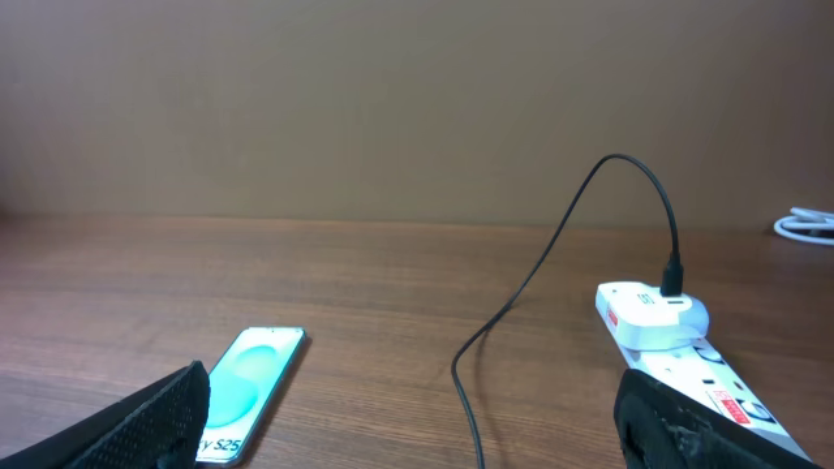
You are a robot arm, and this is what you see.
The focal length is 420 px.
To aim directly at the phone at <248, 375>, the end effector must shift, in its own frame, down.
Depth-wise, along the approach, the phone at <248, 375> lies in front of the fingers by 20.9 centimeters.
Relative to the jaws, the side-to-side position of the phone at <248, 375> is 14.5 centimeters to the left.
